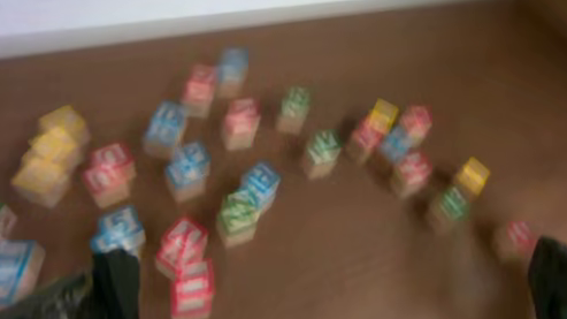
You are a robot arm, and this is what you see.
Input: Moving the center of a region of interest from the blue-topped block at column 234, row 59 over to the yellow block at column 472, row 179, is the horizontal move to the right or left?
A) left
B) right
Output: B)
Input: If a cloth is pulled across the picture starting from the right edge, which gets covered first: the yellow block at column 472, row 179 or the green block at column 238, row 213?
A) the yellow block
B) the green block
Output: A)
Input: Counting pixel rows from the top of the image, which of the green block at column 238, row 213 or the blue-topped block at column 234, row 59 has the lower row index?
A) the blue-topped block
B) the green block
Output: A)
